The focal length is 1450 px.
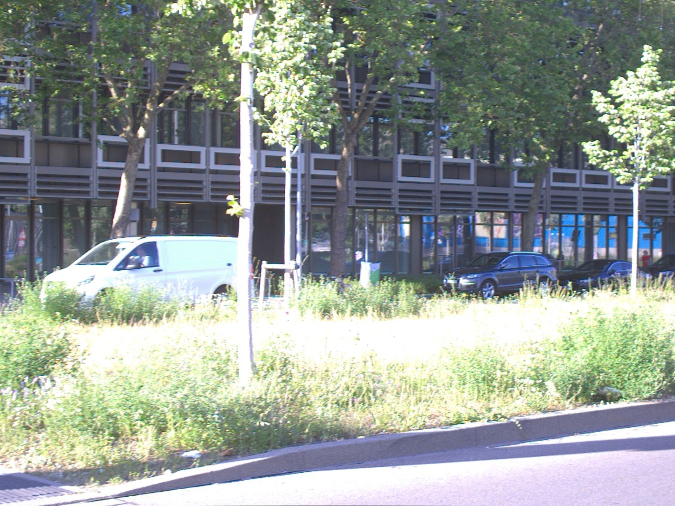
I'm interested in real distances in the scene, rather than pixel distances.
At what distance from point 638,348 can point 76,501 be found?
19.0 ft

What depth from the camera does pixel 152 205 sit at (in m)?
57.6

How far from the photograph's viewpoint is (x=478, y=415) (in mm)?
10457

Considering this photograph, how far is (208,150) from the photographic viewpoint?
55.2 metres

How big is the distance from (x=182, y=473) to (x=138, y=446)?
77 cm

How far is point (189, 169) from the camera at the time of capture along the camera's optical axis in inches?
2151

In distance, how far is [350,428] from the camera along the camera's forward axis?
9.88 metres

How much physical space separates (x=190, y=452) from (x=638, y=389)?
14.6 ft

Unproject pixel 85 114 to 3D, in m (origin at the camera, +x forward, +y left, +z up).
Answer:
(52.21, 9.11, 5.00)

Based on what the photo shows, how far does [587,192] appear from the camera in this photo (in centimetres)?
6918

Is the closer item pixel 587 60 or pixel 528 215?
pixel 587 60

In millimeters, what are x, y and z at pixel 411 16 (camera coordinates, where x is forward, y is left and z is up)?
(44134, -2264, 7184)

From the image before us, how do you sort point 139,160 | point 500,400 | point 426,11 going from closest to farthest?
point 500,400
point 426,11
point 139,160

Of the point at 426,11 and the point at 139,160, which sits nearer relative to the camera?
the point at 426,11

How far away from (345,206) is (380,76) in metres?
10.8

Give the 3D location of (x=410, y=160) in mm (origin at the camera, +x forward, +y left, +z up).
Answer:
(61248, -3107, 3911)

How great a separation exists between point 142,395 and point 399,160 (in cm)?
5287

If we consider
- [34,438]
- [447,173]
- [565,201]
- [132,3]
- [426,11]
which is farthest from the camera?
[565,201]

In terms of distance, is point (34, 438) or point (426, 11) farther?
point (426, 11)

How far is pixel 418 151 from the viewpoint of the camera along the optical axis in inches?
2511

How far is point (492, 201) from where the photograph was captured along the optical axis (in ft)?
212

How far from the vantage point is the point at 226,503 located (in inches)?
312

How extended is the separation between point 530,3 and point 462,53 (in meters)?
6.67
